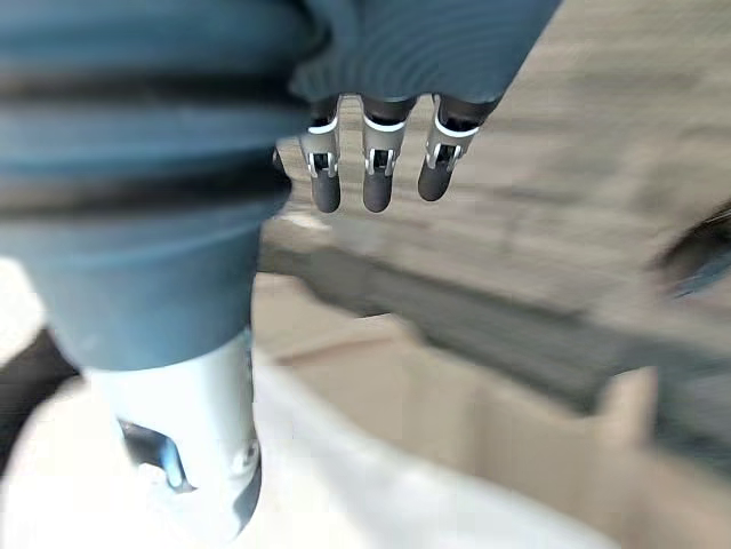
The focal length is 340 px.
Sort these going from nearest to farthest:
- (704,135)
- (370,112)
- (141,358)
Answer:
(141,358) → (370,112) → (704,135)

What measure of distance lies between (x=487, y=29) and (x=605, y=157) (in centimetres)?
59.9

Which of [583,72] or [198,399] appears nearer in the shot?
[198,399]

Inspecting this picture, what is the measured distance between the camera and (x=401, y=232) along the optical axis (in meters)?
0.715

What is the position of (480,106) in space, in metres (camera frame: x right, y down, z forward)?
(0.036, -0.052, 0.099)

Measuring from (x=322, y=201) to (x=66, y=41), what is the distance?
0.470 ft

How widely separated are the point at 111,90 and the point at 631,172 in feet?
2.120

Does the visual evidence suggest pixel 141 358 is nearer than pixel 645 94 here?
Yes

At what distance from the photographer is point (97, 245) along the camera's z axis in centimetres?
5.0

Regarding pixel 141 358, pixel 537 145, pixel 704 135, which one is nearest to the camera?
pixel 141 358

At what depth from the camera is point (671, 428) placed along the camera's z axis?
1.471ft

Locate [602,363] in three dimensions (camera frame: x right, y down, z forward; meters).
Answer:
(0.357, 0.108, 0.500)

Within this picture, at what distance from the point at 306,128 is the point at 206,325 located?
4.2cm

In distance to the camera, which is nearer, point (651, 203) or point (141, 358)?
point (141, 358)

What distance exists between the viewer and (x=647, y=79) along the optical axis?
0.497 metres

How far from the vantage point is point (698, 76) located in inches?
18.19

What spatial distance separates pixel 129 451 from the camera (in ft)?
0.259

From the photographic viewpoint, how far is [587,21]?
0.549m

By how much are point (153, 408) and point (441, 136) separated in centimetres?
12.4

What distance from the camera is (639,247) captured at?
1.605ft

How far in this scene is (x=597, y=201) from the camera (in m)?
0.523

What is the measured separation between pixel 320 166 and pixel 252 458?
0.117 metres

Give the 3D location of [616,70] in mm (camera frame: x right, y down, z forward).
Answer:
(396, -332, 521)
